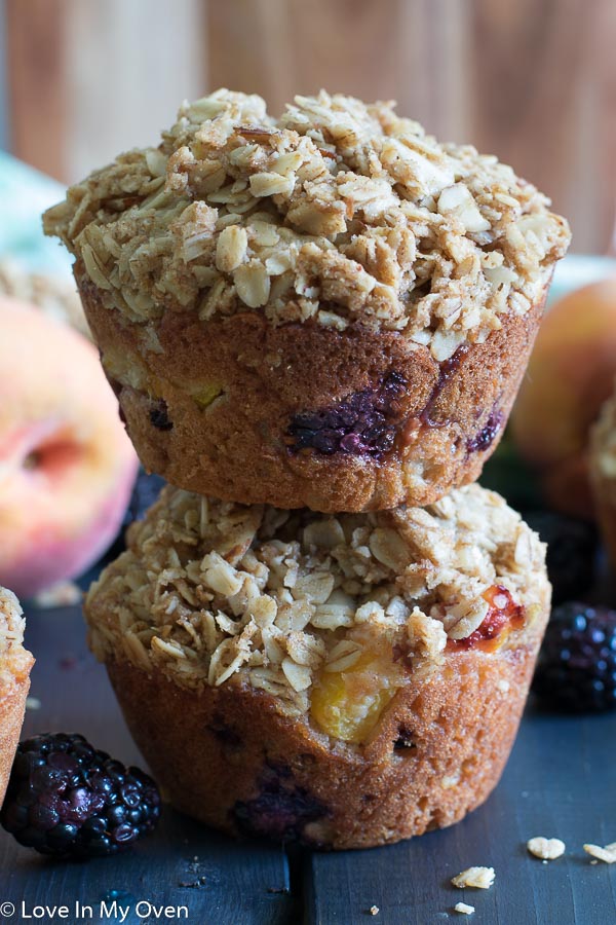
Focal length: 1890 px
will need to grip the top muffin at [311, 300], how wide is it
2.9 inches

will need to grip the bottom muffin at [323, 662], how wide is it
2.7 inches

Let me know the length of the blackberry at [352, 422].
0.7 inches

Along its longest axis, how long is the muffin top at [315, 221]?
3.0 inches

